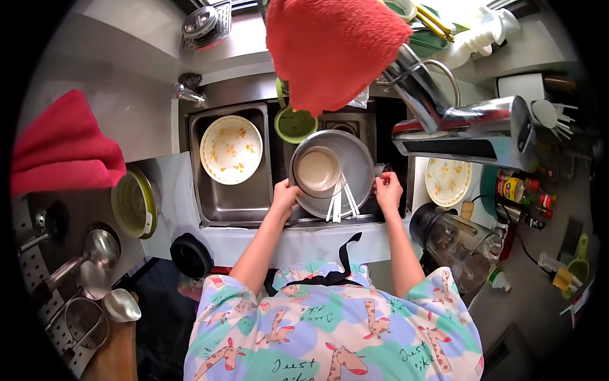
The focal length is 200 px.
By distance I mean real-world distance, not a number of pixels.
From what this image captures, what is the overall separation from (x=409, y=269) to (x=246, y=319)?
37.3 centimetres

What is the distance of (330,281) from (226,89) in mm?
567

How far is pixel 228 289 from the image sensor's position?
312mm

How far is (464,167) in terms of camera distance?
19.20 inches

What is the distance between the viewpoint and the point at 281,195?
1.668 ft

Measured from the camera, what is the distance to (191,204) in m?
0.518

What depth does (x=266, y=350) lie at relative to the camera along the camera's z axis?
17.9 centimetres

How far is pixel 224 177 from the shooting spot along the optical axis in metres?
0.564

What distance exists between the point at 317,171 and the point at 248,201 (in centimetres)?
26.7

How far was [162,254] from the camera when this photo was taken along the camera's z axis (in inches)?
21.76

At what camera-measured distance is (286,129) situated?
0.587 meters

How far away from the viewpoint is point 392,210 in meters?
0.483

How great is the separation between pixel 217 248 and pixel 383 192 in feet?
1.719

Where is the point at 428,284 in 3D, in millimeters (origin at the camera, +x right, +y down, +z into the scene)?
(252, 200, 321)

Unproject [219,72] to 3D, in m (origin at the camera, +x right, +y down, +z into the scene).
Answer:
(-0.249, -0.326, 0.430)

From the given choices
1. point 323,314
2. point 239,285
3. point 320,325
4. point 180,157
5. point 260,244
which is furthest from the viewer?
point 180,157

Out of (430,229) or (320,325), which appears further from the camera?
(430,229)

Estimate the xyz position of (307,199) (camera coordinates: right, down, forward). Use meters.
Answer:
(-0.005, 0.028, 0.570)

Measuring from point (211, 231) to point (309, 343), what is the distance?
46.6 centimetres

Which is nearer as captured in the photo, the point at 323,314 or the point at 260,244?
the point at 323,314

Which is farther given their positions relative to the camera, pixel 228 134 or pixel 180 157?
pixel 228 134

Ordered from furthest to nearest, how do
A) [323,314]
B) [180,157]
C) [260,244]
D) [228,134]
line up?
[228,134] → [180,157] → [260,244] → [323,314]

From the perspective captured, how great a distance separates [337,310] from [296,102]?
291 millimetres
